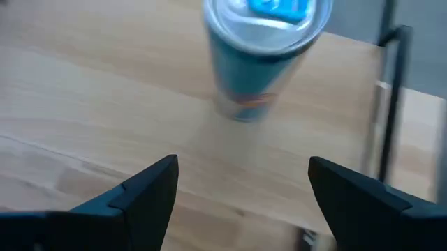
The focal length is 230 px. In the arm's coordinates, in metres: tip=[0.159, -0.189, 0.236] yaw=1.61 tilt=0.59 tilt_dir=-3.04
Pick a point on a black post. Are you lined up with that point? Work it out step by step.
Black post: pixel (391, 104)
Where the gripper would land: (244, 171)
Offset right in the picture ≈ 0.128 m
Offset up in the picture ≈ 0.055 m
Picture right, in the arm's axes = (cos(yaw), sin(yaw)) = (cos(1.61), sin(1.61)) = (-0.039, 0.999)
Picture up, in the arm's axes = (-sin(yaw), cos(yaw)) = (-0.999, -0.039)
Move = offset right · picture right + offset up · picture up = 0.128 · (-0.039, 0.999) + 0.055 · (-0.999, -0.039) = (-0.060, 0.126) m
Goal = tip + move = (0.159, -0.189) + (-0.060, 0.126) = (0.099, -0.063) m
Length of the move = √((-0.060)² + 0.126²) = 0.140 m
Lined up (within 0.02 m)? 0.140 ≥ 0.02, so no
